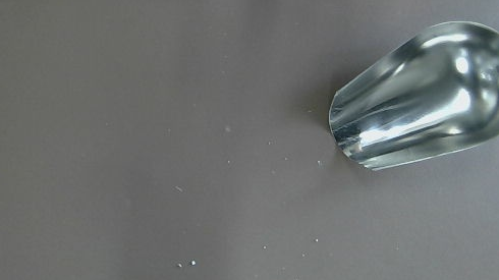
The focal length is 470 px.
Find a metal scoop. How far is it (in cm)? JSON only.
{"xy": [447, 92], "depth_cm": 36.8}
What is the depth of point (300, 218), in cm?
38.7
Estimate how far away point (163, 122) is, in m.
0.40
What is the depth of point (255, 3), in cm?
41.6
